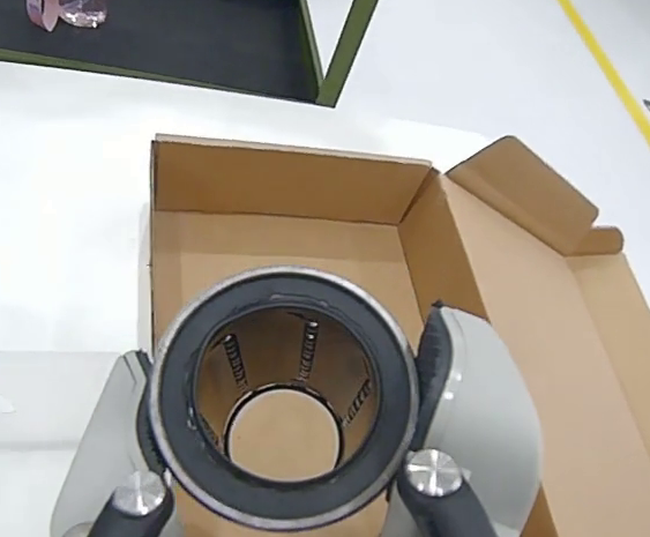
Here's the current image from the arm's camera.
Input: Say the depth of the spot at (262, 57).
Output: Depth: 36.0 in.
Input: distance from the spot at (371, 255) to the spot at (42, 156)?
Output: Just about 10.5 in.
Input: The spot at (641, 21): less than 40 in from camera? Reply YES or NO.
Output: NO
